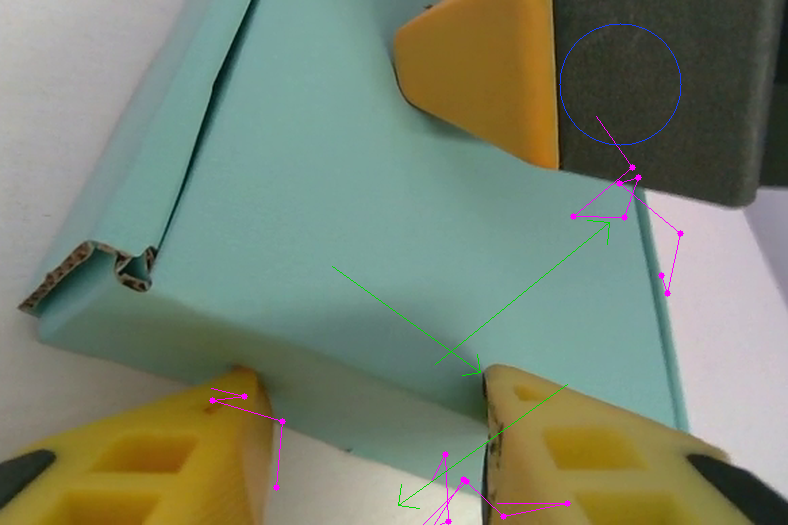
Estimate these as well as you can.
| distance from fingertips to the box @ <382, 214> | 32 millimetres |
